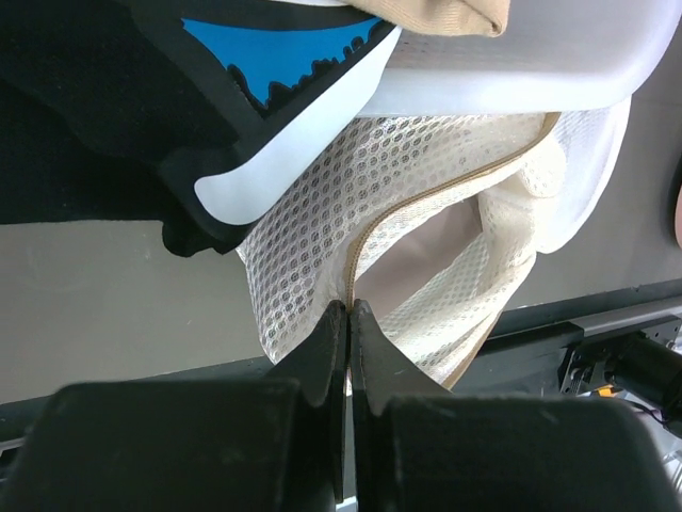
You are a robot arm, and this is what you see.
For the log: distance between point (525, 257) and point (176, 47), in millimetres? 196 millimetres
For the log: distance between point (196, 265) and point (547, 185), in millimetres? 188 millimetres
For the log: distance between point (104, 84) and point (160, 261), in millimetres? 163 millimetres
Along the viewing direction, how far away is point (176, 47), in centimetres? 7.3 centimetres
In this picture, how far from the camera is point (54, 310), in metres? 0.207 metres
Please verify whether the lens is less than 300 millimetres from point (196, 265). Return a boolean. true
